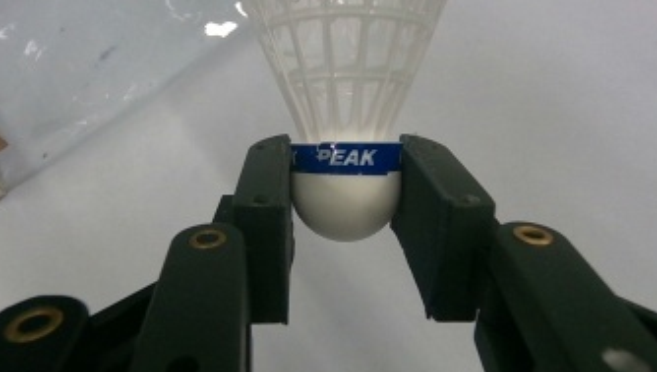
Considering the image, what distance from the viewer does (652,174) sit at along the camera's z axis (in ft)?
0.63

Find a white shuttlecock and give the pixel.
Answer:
[345, 93]

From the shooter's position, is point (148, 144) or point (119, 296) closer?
point (119, 296)

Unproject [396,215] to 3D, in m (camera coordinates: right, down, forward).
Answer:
(0.017, 0.007, 0.108)

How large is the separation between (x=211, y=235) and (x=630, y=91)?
0.709ft

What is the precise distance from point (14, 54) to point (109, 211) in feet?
0.38

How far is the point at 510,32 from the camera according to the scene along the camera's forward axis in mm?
219

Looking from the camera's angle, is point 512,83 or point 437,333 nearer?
point 437,333

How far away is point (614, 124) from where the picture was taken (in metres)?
0.20

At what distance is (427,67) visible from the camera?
215mm

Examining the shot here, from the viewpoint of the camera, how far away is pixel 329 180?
101 mm

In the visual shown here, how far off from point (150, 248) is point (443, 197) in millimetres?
158

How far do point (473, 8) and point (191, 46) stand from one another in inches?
5.91

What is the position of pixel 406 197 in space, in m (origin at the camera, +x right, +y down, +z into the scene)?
(0.018, 0.003, 0.099)

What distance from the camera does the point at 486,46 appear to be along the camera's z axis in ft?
0.71

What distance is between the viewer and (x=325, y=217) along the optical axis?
0.338 ft

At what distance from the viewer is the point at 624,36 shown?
0.702 feet

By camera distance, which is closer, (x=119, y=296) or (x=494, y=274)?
(x=494, y=274)
